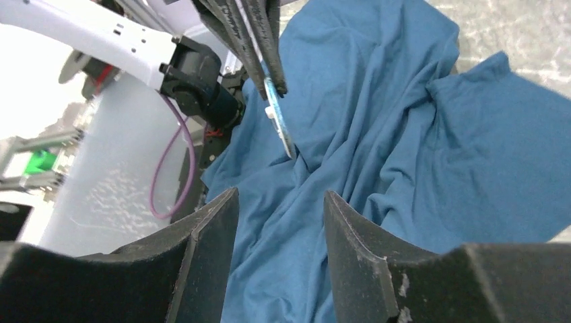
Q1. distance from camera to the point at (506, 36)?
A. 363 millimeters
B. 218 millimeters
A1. A.

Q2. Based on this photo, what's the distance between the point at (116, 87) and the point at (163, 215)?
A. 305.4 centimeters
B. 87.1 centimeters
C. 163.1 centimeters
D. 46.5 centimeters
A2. D.

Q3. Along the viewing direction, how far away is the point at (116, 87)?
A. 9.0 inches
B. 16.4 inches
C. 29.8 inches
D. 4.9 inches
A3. C.

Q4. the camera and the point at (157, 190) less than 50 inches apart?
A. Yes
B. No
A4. A.

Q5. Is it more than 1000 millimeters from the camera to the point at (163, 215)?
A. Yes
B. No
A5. B.

